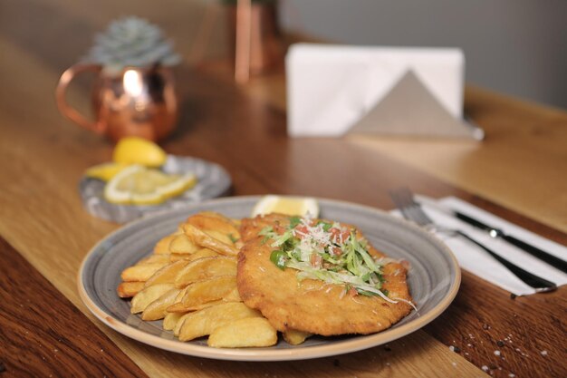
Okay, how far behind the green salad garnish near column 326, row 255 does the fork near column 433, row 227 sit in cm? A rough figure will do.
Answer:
17 cm
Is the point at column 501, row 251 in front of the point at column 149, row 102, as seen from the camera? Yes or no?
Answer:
yes
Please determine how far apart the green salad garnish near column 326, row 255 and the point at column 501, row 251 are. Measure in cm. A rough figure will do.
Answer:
19 cm
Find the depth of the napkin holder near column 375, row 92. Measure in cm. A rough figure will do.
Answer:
126 cm
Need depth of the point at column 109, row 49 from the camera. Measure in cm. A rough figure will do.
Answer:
121 cm
